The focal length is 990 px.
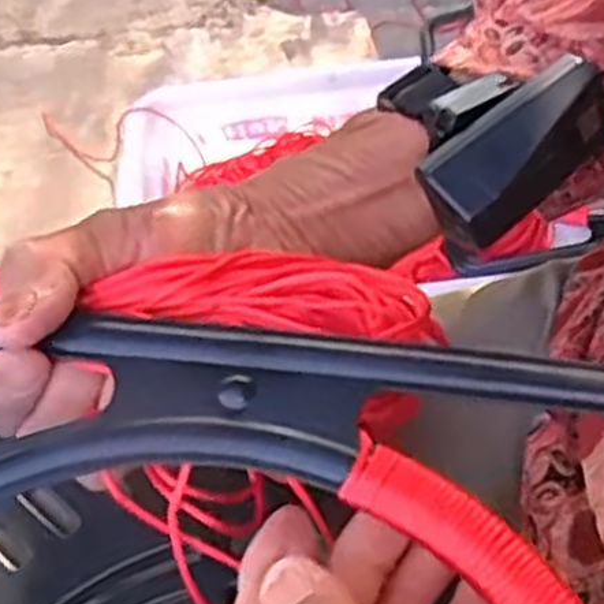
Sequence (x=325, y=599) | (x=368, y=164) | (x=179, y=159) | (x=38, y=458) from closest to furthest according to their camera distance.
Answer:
(x=325, y=599) < (x=38, y=458) < (x=368, y=164) < (x=179, y=159)

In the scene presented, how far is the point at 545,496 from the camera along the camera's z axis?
353 mm

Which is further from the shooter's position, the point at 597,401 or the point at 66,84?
the point at 66,84

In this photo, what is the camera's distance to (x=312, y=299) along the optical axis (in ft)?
1.060

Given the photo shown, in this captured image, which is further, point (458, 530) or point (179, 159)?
point (179, 159)

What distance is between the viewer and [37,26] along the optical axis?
134.0 cm

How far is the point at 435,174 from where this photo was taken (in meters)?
0.330

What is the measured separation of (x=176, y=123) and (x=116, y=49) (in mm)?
275

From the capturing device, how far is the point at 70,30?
4.343 ft

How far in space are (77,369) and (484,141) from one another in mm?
151

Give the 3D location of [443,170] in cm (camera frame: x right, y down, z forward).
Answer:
(4.8, -4.4, 33.0)

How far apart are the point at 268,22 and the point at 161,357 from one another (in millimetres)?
1024

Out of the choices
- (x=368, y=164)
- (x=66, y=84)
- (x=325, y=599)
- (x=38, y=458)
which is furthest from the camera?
(x=66, y=84)

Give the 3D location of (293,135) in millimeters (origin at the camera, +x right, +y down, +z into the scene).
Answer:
(-8, -172, 1038)

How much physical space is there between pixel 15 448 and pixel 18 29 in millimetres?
1153

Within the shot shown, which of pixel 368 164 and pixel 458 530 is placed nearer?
pixel 458 530

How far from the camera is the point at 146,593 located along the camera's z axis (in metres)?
0.347

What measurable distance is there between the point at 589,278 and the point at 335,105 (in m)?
0.690

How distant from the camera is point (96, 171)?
1.136 m

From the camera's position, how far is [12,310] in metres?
0.301

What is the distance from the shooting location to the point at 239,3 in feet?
4.259

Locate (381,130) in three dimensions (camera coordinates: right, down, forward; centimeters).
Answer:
(3.0, -6.4, 37.1)

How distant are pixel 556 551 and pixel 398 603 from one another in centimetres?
8.9
